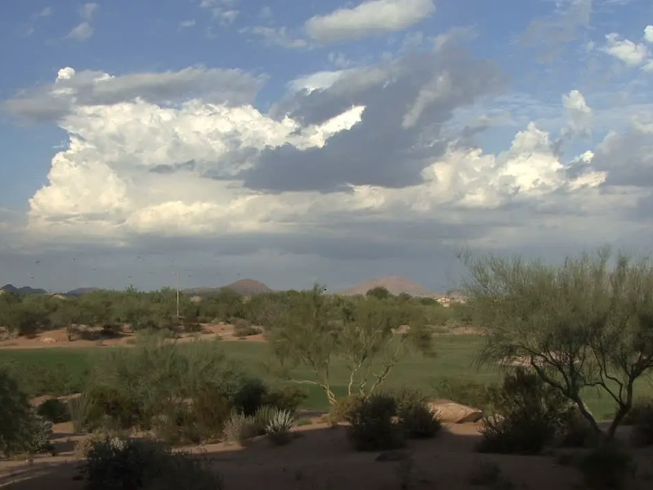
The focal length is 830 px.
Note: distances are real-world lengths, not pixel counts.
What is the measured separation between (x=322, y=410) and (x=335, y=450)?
1710 centimetres

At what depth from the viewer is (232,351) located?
67.4 metres

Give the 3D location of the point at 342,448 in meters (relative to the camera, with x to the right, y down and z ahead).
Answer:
(0.45, 5.70, 23.30)

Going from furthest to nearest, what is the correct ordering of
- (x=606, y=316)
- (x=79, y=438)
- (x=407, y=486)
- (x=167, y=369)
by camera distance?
(x=167, y=369) > (x=79, y=438) > (x=606, y=316) > (x=407, y=486)

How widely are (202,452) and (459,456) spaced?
272 inches

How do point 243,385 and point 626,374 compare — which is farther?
point 243,385

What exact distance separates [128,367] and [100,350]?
6.27 meters

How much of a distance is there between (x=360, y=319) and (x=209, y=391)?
7.36 m

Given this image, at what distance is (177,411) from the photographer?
30054 mm

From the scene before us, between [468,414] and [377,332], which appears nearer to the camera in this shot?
[468,414]

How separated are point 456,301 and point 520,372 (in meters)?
2.88

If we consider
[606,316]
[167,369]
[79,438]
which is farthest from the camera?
[167,369]

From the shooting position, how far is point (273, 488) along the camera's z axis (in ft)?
55.3

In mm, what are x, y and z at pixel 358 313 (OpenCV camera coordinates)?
(1332, 2881, 34985)

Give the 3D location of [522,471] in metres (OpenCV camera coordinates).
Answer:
(4.26, 4.91, 18.05)

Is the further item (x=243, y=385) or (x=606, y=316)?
(x=243, y=385)

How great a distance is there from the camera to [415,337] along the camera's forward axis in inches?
1361

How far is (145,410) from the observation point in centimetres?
3172

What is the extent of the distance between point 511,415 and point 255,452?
7.34 m

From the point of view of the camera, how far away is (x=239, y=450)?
24677 millimetres

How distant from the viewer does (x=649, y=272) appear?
22.1 meters

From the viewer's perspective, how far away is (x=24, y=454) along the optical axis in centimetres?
2343

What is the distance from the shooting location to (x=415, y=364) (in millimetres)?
62858
